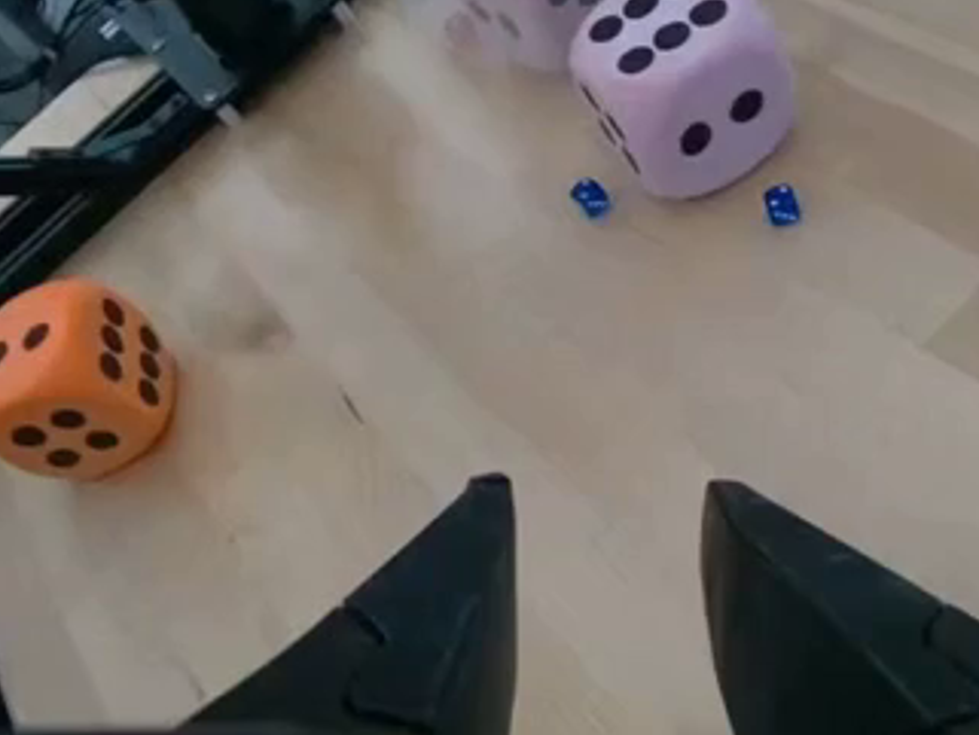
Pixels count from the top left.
Nudging the small blue die near [785, 208] sideways with fingers on its left side in the camera's view: away from the gripper or toward the gripper? away from the gripper
If someone wants the gripper to touch the small blue die near [785, 208], which way, right or left, should they move it in the camera's view? right
Is the pink die near [684, 71]'s pixel x-coordinate less than half the image width? no
